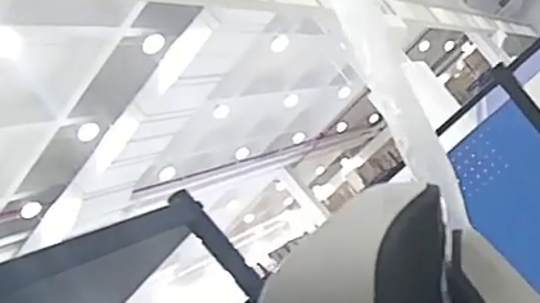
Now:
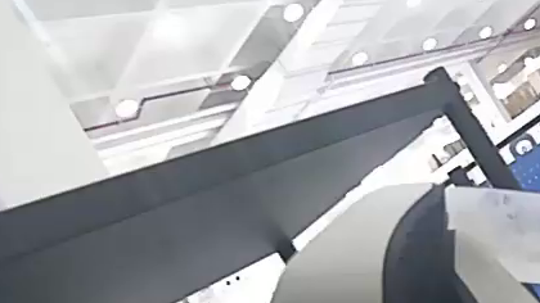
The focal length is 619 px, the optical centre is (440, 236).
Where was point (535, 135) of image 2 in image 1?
hidden
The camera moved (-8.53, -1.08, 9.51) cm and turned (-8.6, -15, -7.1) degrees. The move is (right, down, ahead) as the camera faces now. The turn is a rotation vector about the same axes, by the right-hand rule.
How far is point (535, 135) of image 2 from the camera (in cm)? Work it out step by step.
Same point in image 1: hidden, so can't triangulate
Estimated depth ≈ 263.0 cm
